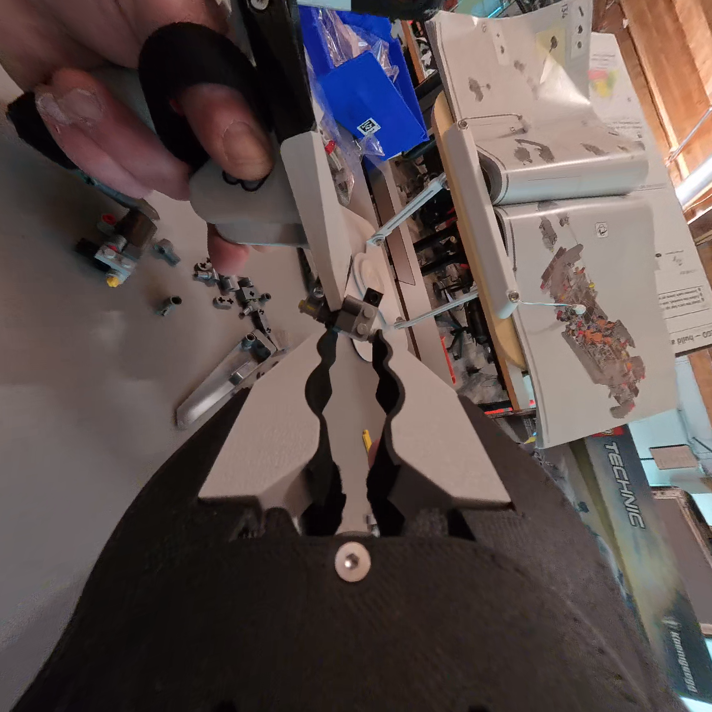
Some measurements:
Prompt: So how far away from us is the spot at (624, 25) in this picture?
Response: 459.4cm

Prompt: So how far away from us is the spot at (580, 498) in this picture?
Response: 46.7cm

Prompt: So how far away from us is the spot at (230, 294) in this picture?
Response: 23.2cm

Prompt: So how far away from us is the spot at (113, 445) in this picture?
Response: 15.0cm

